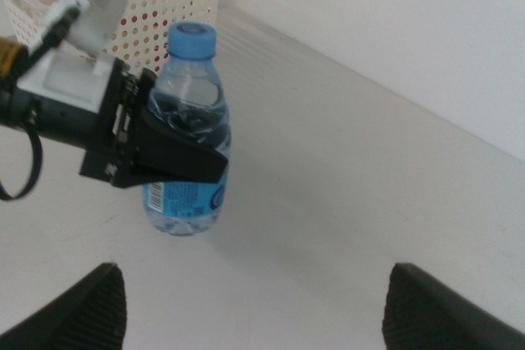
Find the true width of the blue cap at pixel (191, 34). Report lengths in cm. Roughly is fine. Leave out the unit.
3
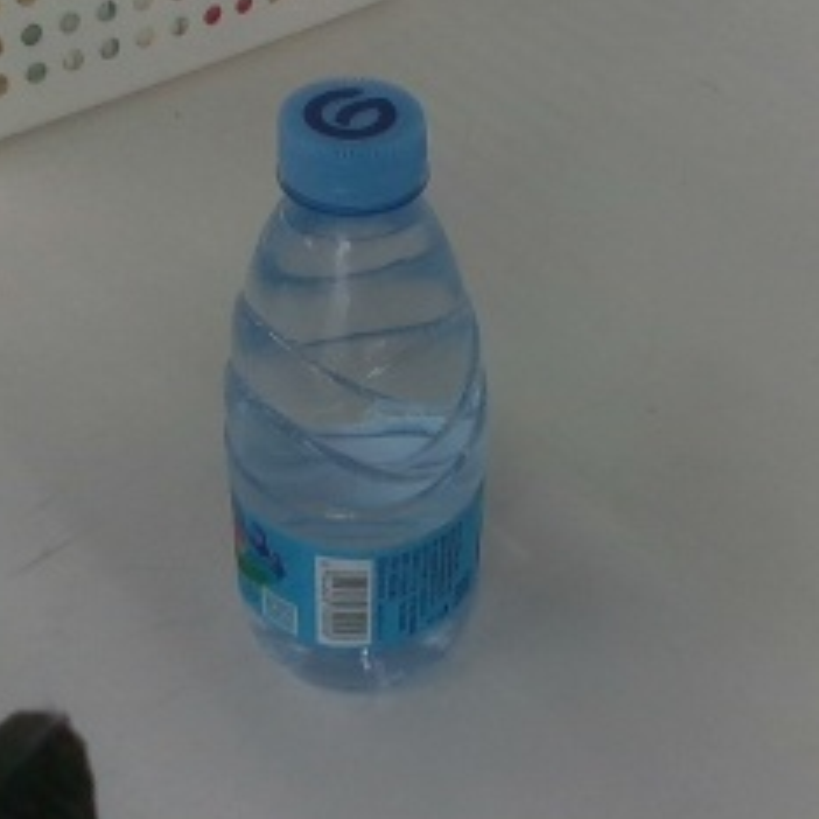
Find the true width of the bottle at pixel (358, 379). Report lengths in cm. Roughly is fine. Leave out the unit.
6
